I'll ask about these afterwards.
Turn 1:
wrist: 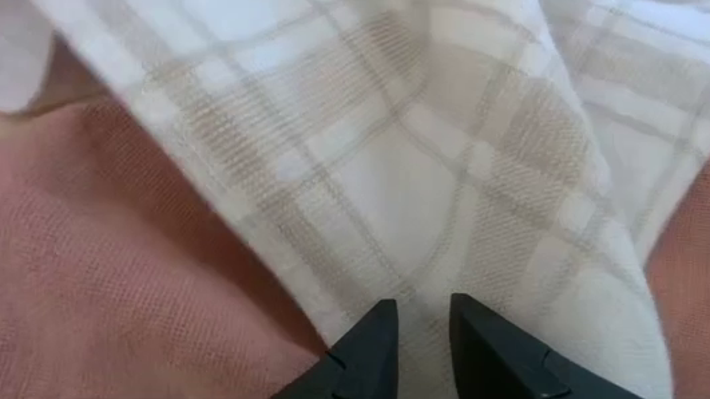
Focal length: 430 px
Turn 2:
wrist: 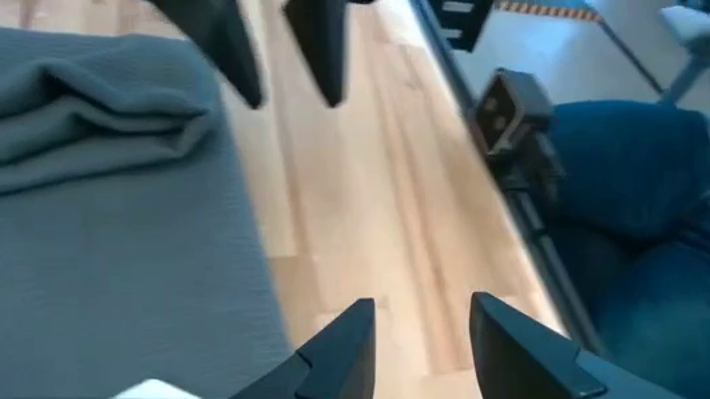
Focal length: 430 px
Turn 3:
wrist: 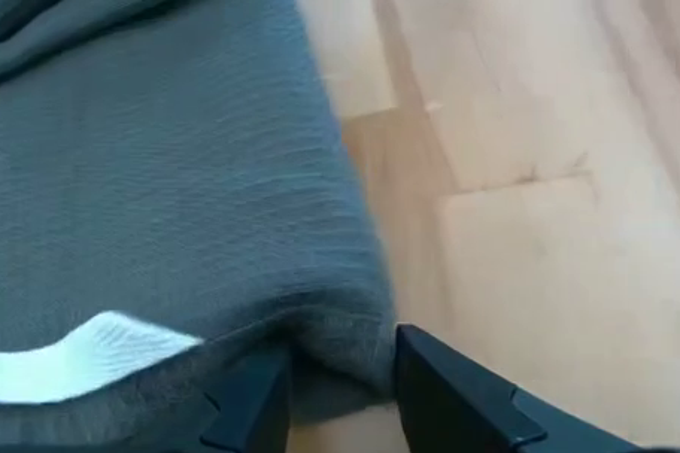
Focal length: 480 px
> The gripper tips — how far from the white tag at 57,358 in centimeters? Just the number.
6.5
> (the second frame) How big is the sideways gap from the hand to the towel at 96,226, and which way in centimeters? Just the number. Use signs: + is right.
-14.0
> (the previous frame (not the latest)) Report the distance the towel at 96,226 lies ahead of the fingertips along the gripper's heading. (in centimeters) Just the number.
9.0
